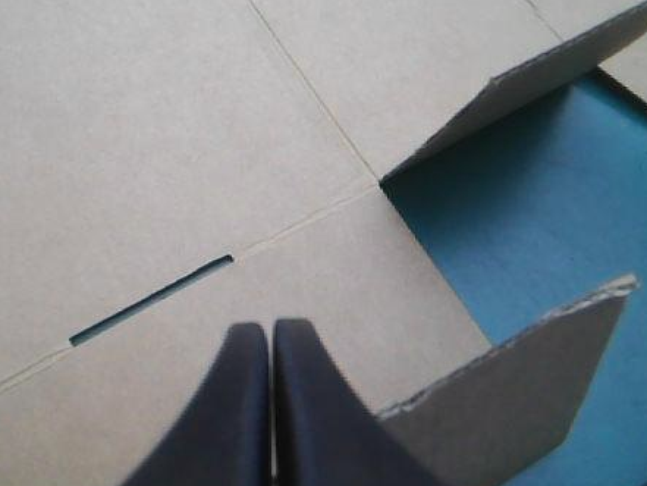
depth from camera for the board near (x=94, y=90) The depth is 26.0 centimetres.
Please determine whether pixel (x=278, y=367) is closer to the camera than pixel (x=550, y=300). Yes.
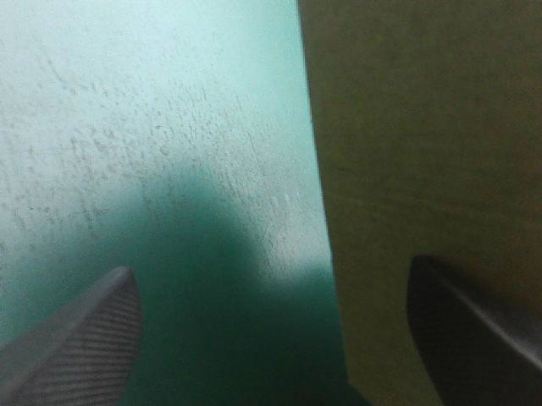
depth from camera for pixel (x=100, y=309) The depth is 9.5 centimetres.
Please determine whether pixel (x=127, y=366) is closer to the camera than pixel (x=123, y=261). Yes.
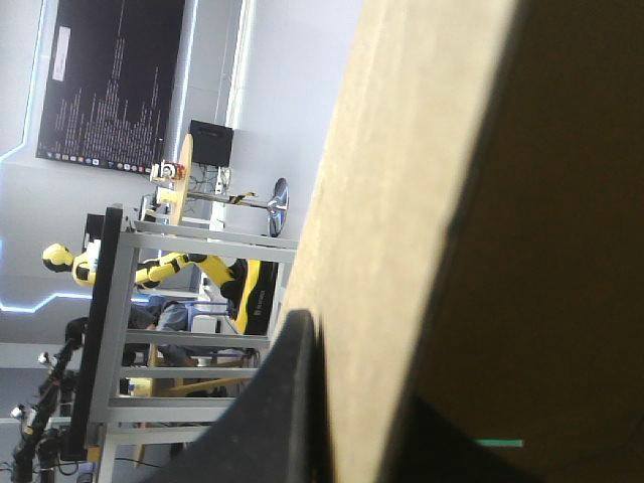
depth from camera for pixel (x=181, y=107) The depth is 485.3 centimetres.
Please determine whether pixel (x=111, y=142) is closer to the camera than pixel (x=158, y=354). No.
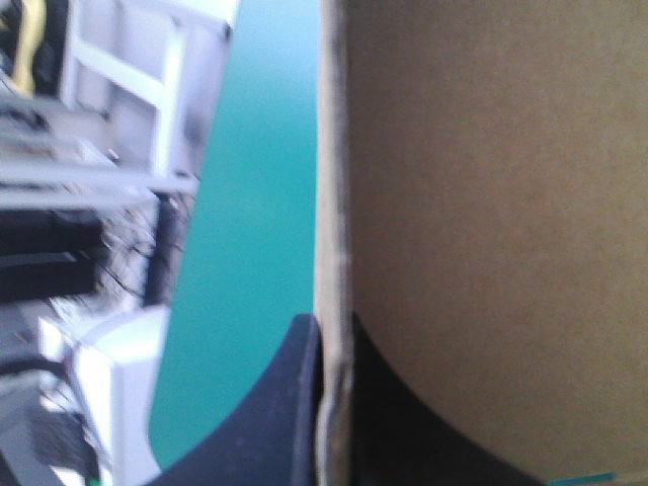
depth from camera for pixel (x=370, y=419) The depth is 7.3 centimetres.
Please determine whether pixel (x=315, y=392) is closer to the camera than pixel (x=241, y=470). No.
